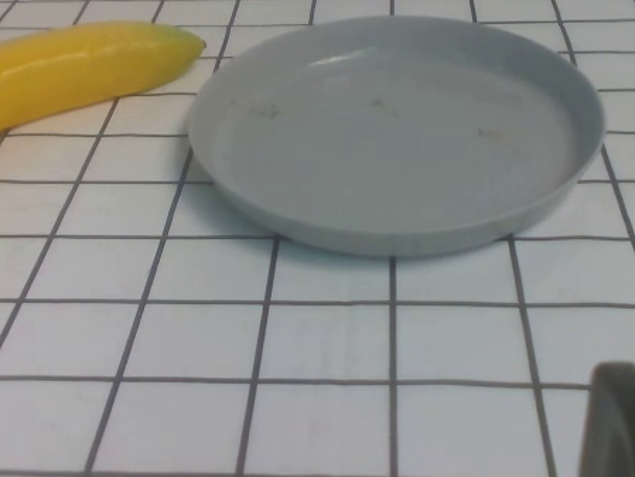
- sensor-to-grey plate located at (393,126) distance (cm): 42.5
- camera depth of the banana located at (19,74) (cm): 41.8
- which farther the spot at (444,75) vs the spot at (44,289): spot at (444,75)
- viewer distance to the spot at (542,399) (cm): 29.0
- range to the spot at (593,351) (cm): 30.7
